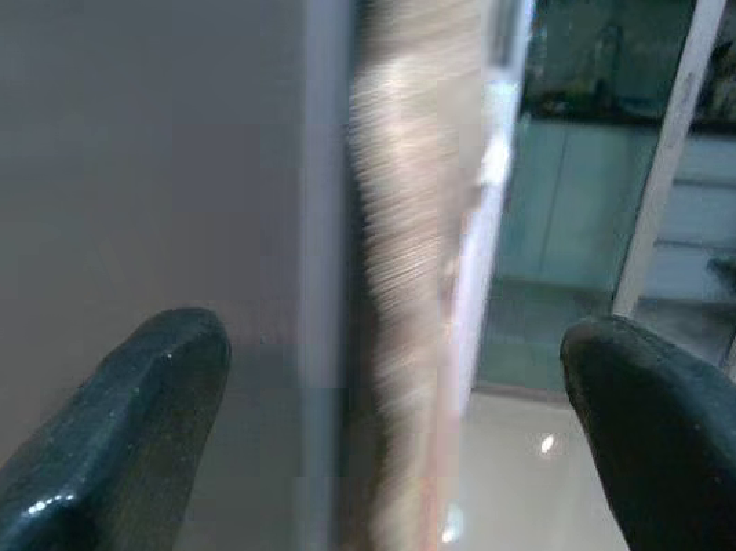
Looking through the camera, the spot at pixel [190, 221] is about 20 cm away.
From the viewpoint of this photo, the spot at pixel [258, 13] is 17 cm away.
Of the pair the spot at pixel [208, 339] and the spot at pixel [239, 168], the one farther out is the spot at pixel [239, 168].
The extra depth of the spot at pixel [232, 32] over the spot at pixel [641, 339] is 9 cm.
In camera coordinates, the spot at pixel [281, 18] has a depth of 17 cm.
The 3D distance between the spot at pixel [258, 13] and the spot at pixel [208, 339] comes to 12 cm.
